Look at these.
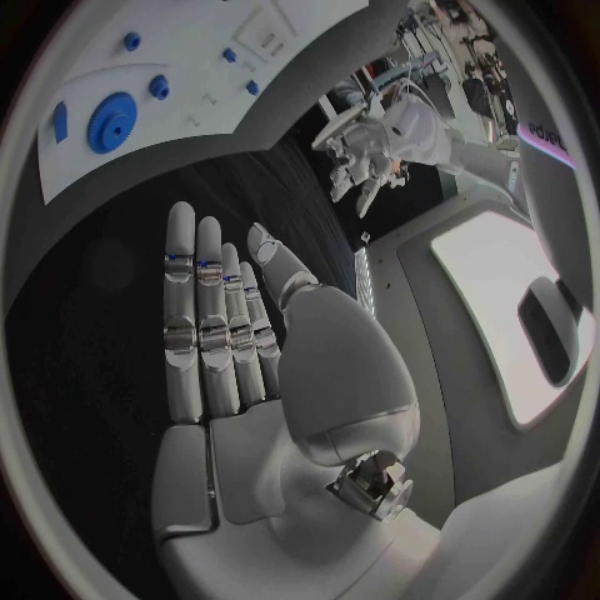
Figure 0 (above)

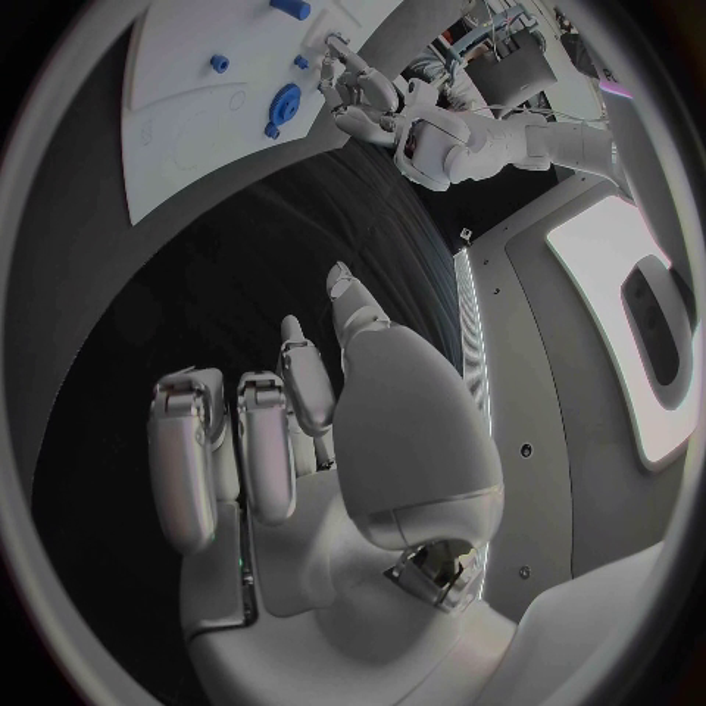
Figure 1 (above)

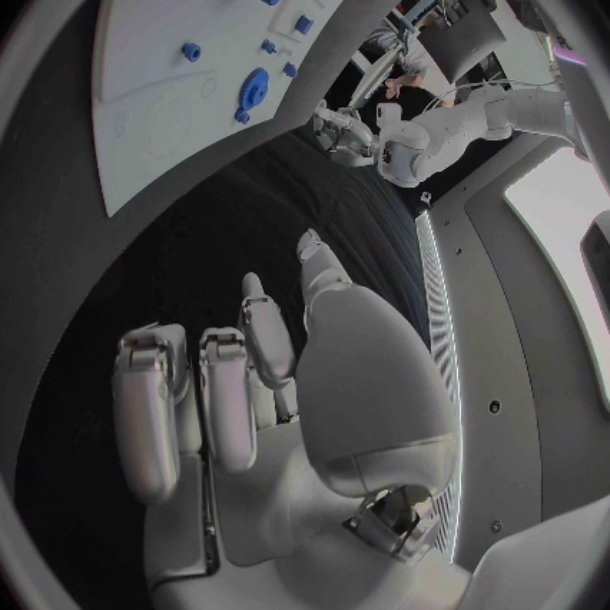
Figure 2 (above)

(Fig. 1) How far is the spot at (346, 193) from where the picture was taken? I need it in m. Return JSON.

{"estimate_m": 1.18}

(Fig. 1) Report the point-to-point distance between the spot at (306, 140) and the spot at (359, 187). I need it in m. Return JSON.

{"estimate_m": 1.16}

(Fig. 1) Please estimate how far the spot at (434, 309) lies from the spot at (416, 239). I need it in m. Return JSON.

{"estimate_m": 0.67}

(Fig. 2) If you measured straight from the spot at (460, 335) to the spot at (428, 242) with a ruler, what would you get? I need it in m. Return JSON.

{"estimate_m": 1.47}

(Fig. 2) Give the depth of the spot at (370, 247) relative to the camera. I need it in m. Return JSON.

{"estimate_m": 1.41}

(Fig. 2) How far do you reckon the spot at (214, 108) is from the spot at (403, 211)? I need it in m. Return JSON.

{"estimate_m": 2.93}

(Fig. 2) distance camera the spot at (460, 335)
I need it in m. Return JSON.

{"estimate_m": 1.34}

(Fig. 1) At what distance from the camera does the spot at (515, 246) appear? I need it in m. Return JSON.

{"estimate_m": 1.90}

